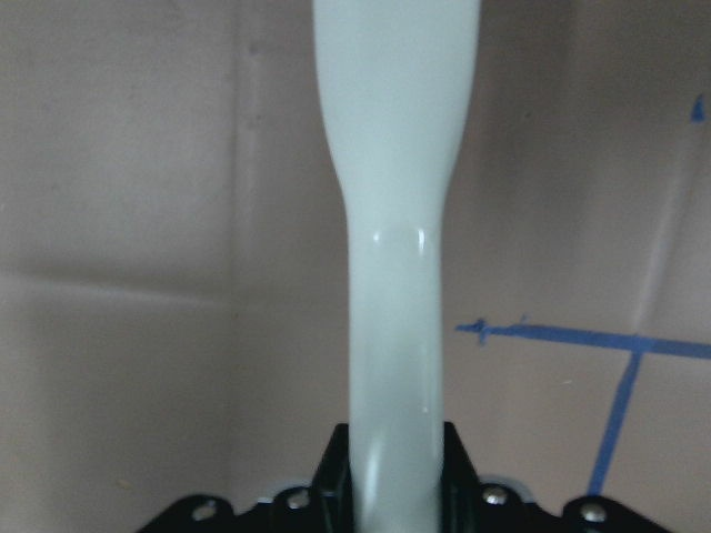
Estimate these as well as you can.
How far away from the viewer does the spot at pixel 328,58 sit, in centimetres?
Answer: Approximately 13.2 centimetres.
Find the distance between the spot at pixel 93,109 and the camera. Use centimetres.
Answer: Approximately 28.4 centimetres.
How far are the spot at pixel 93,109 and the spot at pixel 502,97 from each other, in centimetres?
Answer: Approximately 22.4 centimetres.
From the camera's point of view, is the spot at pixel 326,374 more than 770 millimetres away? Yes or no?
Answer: No.
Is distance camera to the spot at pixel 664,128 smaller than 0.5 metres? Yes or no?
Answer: Yes.
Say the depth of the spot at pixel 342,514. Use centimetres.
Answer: Approximately 11.8 centimetres.
